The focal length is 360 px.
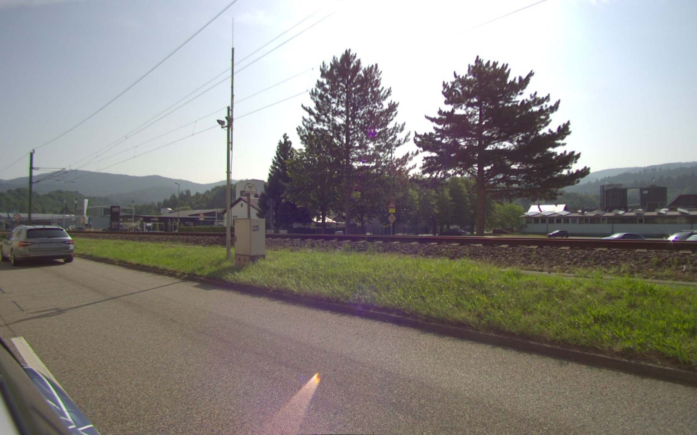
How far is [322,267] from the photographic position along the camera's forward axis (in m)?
7.78

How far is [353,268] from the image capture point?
739cm

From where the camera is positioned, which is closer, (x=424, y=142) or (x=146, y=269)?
(x=146, y=269)

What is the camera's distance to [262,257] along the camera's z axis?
10049 millimetres

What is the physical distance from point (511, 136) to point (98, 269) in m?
22.7

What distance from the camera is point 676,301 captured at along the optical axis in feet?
13.9

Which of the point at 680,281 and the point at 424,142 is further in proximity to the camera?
the point at 424,142

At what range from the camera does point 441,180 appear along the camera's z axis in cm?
2645

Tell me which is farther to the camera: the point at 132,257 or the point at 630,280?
the point at 132,257

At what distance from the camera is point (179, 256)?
12.3 metres

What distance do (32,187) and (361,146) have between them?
38670 millimetres

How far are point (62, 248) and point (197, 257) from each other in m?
4.52

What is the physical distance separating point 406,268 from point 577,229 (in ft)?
286

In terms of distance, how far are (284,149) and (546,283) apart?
46382mm

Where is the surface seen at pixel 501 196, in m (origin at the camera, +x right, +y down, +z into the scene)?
(12.00, -1.45, 27.46)

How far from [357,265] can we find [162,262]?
25.2 ft

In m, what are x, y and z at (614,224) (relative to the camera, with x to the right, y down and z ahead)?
(55.43, 1.56, 74.10)

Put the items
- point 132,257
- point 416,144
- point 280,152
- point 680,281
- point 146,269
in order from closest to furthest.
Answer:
point 680,281, point 146,269, point 132,257, point 416,144, point 280,152

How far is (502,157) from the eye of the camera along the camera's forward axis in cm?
2205

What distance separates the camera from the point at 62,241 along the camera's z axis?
12003mm

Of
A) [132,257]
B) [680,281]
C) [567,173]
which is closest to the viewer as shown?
[680,281]

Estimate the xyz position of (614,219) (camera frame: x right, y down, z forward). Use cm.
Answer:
(5557, 72, 7423)

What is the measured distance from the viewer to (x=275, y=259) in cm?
1057
